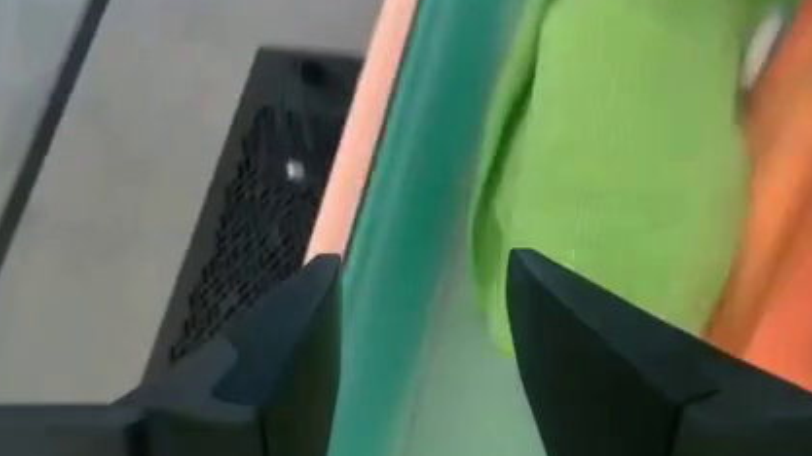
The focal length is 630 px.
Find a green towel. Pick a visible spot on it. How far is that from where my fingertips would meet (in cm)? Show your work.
Where the fingertips would meet: pixel (420, 280), depth ≈ 11.0 cm
Green towel: pixel (614, 154), depth ≈ 17.9 cm
Forward = object depth - fingertip depth = 17.9 - 11.0 = 6.9 cm
Right of the fingertips ≈ 6.2 cm
Down from the fingertips ≈ -2.3 cm
Distance = √(forward² + right² + down²) = √(6.9² + 6.2² + (-2.3)²) = 9.6 cm
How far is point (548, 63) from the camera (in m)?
0.193
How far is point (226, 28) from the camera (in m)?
1.482
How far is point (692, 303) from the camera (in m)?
0.173
